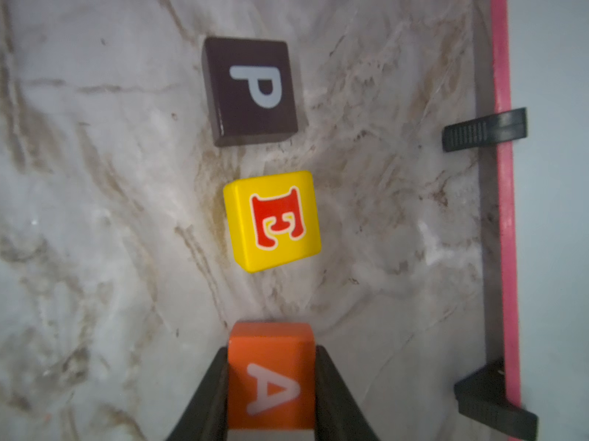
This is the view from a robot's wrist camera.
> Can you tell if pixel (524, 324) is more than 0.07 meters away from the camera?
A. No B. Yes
B.
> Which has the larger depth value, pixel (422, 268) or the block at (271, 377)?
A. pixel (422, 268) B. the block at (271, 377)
A.
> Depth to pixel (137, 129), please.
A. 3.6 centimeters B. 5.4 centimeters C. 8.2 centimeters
C.
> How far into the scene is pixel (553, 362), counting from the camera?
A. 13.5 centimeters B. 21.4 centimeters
A.
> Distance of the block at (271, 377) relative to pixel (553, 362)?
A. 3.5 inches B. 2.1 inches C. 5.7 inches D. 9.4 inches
C.
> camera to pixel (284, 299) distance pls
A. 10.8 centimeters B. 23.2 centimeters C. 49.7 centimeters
A.
